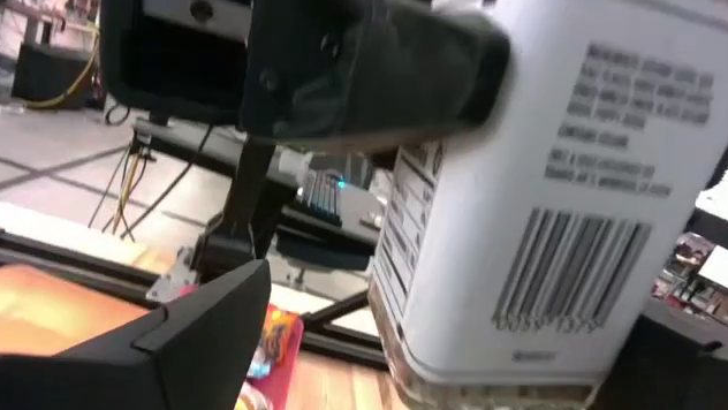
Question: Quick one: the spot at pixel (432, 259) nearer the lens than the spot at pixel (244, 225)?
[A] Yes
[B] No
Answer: [A] Yes

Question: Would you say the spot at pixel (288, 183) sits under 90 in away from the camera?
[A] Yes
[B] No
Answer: [A] Yes

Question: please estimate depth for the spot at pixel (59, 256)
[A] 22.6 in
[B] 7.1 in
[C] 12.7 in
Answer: [A] 22.6 in

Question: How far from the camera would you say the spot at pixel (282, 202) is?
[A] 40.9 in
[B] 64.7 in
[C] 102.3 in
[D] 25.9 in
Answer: [A] 40.9 in

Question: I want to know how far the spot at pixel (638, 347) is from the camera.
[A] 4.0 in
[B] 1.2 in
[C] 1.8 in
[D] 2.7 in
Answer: [D] 2.7 in

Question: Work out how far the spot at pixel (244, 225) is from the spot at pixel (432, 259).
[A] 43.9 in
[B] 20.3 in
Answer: [B] 20.3 in

